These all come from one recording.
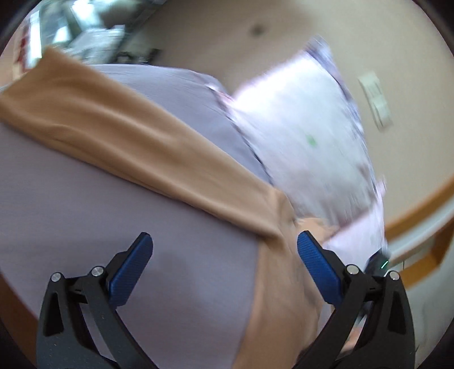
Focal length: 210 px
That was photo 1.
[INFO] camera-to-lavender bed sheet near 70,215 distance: 10.6 centimetres
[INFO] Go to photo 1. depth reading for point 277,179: 49.9 centimetres
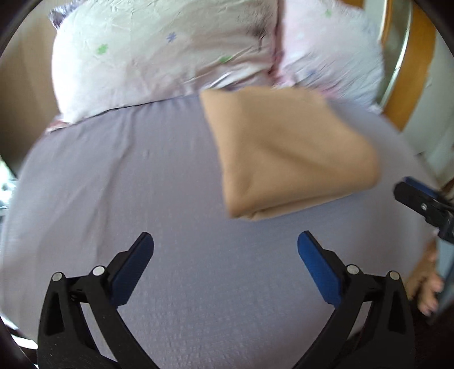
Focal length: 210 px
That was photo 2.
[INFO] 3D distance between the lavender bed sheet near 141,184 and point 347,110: 53.9 centimetres
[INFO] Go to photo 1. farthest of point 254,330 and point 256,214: Point 256,214
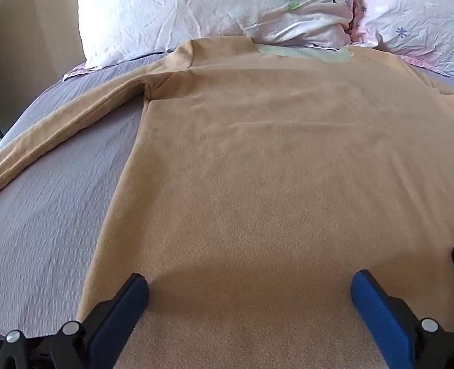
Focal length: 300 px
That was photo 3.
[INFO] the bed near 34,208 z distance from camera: 19.1 centimetres
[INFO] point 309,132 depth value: 22.3 centimetres
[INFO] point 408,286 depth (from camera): 12.0 centimetres
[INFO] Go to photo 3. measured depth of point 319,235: 15.0 centimetres
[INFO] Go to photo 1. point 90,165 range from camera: 14.2 centimetres
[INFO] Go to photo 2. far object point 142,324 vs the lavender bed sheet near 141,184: The lavender bed sheet near 141,184
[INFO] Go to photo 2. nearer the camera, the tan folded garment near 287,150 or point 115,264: Point 115,264
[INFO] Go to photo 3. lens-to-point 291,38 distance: 42.1 centimetres
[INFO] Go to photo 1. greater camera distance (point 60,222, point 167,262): Point 167,262
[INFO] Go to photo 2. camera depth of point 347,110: 42.3 centimetres
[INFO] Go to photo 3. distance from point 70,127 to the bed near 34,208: 10.8 centimetres
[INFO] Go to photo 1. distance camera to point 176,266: 16.6 centimetres
